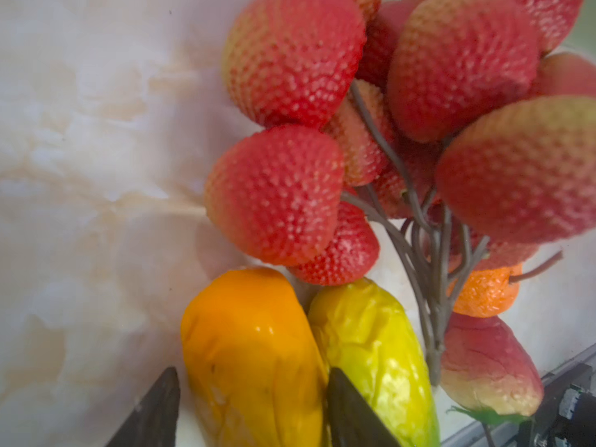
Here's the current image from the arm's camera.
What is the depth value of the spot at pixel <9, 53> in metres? 0.06
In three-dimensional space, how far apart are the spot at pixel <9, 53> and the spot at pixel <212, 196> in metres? 0.07
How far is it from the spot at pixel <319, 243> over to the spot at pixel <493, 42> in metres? 0.07
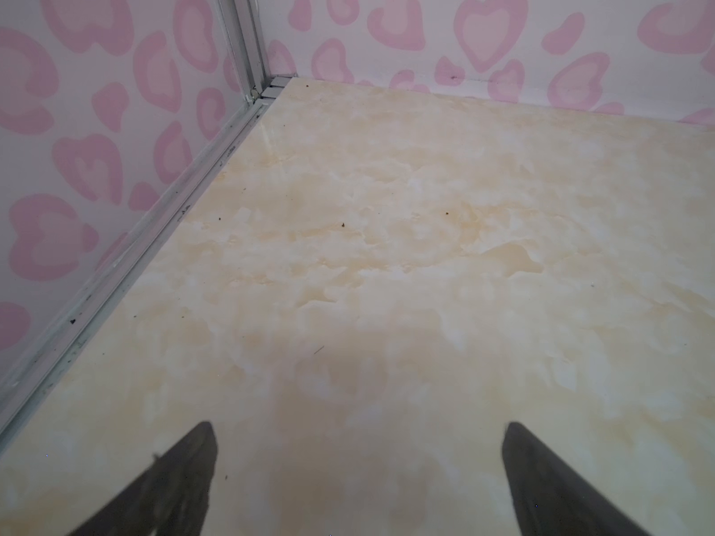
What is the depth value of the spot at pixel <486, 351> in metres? 0.18
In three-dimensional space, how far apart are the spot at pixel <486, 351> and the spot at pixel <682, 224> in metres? 0.20
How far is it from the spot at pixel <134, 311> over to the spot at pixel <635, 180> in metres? 0.42
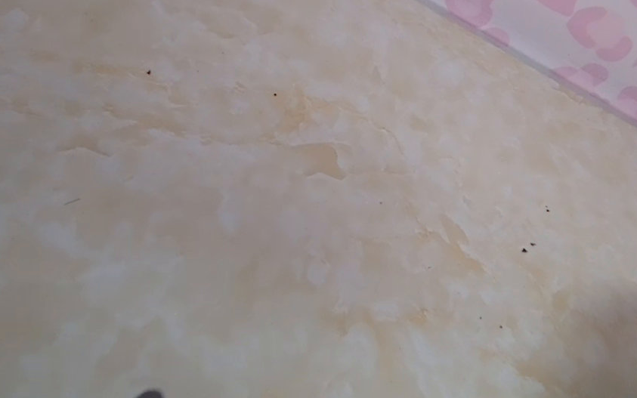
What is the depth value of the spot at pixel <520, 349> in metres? 0.35
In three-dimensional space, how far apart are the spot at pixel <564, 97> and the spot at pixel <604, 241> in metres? 0.15
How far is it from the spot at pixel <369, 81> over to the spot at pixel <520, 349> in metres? 0.23
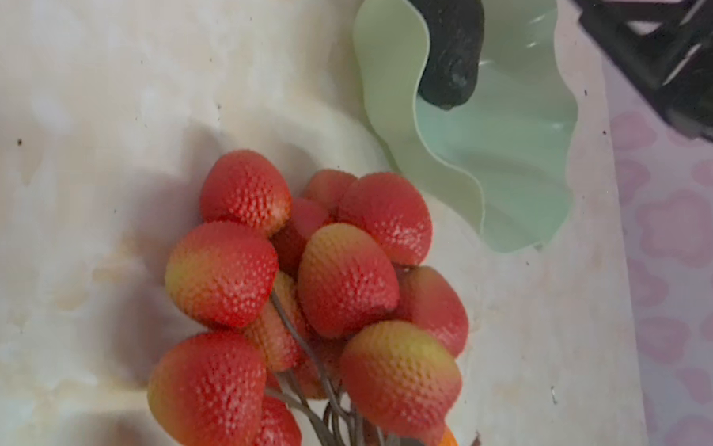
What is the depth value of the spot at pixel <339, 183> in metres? 0.27
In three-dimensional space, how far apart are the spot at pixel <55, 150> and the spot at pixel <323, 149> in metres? 0.16
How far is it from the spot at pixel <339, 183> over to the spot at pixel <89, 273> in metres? 0.13
